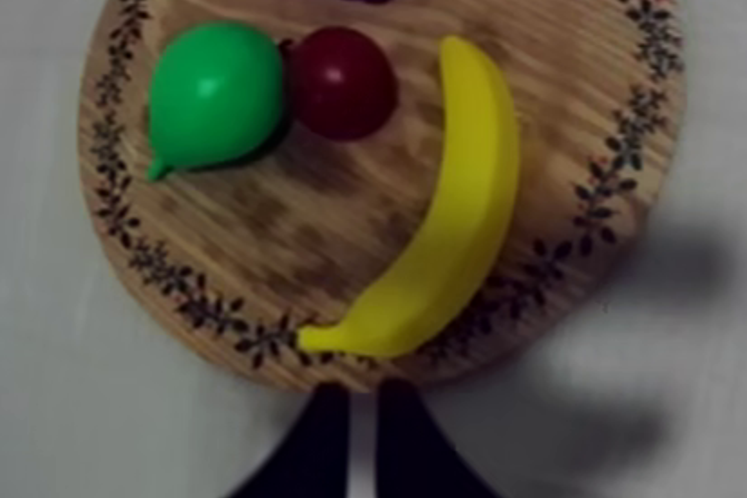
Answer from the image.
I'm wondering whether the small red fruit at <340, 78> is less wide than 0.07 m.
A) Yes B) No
A)
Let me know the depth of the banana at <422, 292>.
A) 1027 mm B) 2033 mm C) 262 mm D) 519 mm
C)
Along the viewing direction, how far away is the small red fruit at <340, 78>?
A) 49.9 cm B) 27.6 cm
B)
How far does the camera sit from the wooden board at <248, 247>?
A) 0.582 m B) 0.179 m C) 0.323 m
C)
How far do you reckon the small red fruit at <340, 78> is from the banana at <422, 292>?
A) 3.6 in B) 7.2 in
A)
